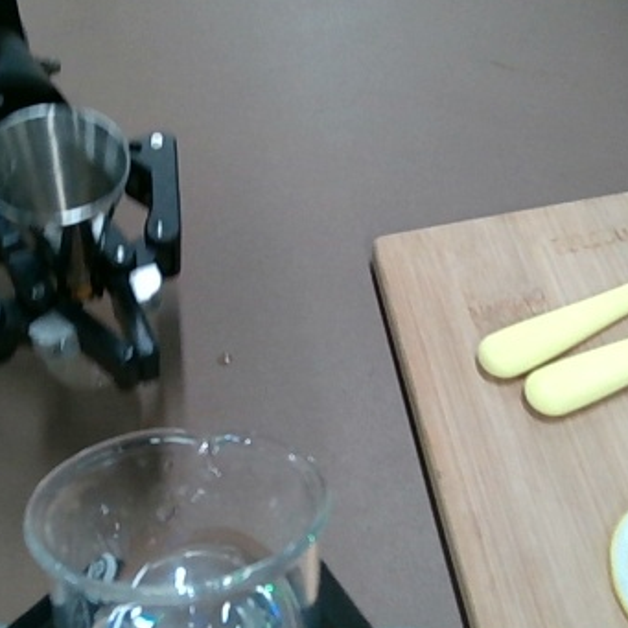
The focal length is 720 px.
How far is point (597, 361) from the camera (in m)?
0.299
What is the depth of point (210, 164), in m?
0.419
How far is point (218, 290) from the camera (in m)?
0.373
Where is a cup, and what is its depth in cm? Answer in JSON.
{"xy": [174, 538], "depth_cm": 17.2}
